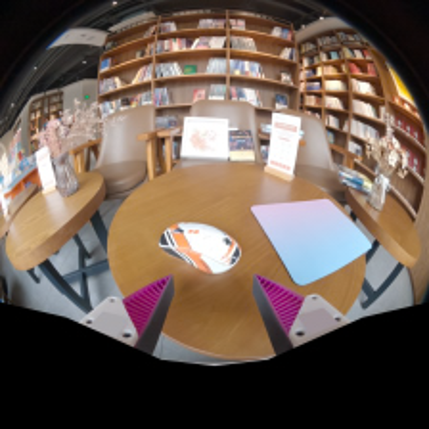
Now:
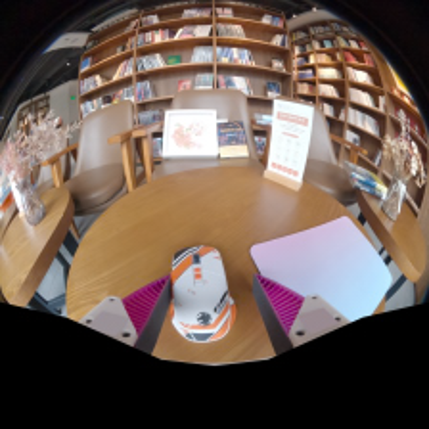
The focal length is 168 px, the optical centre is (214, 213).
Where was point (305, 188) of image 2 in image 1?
[296, 180]
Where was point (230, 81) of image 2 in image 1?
[241, 92]
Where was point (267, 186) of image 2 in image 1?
[266, 178]
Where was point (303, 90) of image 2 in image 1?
[310, 102]
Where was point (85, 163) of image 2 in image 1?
[107, 158]
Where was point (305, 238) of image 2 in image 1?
[290, 206]
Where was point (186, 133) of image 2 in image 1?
[202, 137]
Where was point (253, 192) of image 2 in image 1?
[255, 179]
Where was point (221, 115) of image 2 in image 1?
[232, 124]
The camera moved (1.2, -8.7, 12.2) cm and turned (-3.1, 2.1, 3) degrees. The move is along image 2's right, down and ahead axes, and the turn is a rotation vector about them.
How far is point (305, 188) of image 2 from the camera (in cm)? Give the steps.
Same point in image 1: (296, 180)
Lens distortion: too large to triangulate
Estimated depth ~ 38.9 cm
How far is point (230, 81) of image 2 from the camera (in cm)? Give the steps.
Same point in image 1: (241, 92)
Lens distortion: too large to triangulate
Estimated depth ~ 129.4 cm
